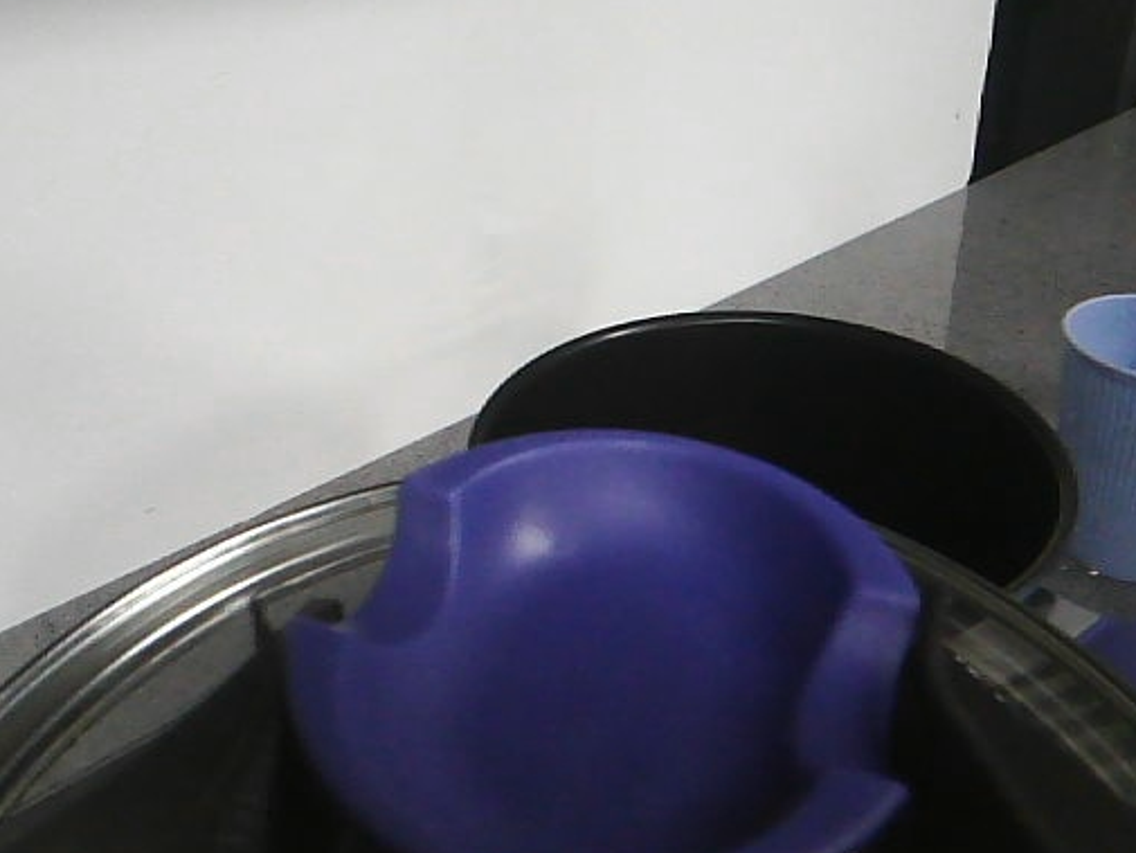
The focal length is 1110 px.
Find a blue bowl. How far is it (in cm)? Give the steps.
Position in the image: (601, 701)
Edge pixels: (292, 657), (893, 696)
Size in pixels = sqrt((893 - 292)**2 + (696 - 657)**2) = 602 px
Actual size ~ 5.1 cm
Distance = focal length * actual size / size in pixels = 1110 * 5.1 / 602 = 9.4 cm
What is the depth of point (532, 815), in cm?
9.4
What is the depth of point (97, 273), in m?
0.429
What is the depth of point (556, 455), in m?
0.118
